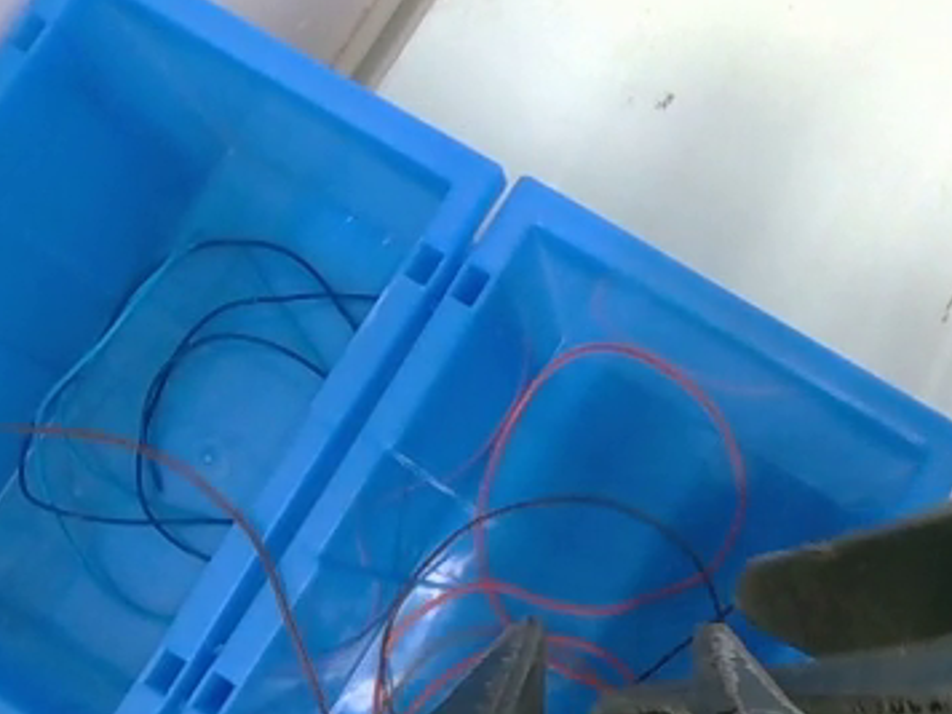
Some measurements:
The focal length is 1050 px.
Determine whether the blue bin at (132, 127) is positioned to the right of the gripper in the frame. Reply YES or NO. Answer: NO
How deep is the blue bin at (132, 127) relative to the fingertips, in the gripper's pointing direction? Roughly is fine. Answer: Approx. 0.25 metres.
